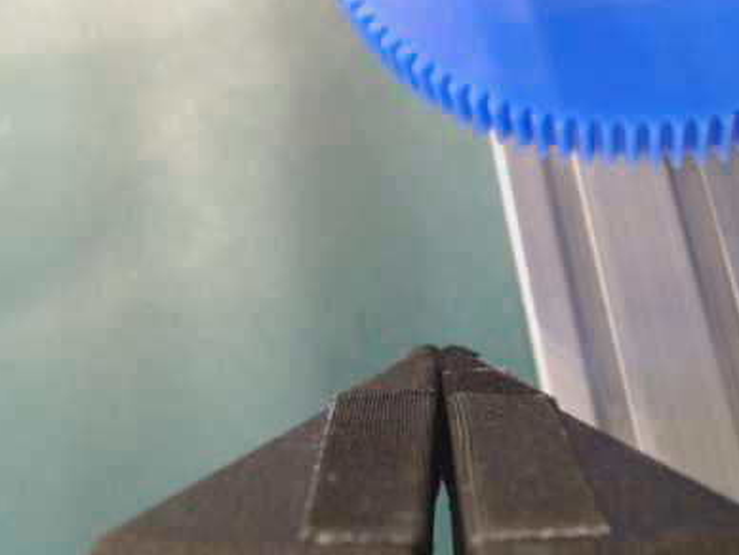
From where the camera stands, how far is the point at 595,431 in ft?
0.39

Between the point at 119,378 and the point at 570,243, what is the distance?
0.13m

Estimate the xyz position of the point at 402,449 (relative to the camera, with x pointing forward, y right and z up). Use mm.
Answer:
(116, 3, -16)

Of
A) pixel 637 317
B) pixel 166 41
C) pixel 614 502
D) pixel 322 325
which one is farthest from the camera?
pixel 166 41

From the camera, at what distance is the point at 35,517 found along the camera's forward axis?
12.85 inches

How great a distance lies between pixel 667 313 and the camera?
295 mm

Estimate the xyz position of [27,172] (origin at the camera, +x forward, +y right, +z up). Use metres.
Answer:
(0.379, -0.102, 0.031)

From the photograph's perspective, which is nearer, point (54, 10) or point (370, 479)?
point (370, 479)

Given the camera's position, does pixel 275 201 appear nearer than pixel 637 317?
No

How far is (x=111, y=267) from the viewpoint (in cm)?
35.7

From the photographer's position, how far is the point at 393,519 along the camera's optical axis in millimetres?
101

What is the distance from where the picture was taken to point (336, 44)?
0.38 meters

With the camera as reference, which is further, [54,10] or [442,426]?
[54,10]

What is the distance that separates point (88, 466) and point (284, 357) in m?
0.06

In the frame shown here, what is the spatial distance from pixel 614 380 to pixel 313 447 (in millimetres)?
186

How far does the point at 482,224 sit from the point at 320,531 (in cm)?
24.8

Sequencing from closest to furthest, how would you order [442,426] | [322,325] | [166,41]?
[442,426] < [322,325] < [166,41]

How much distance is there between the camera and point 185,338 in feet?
1.12

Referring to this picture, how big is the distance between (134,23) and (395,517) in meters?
0.32

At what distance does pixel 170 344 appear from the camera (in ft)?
1.12

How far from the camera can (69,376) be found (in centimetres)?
34.4

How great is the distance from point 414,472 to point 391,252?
23.0 cm

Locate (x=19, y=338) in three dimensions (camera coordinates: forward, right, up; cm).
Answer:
(35.3, -9.8, -1.7)
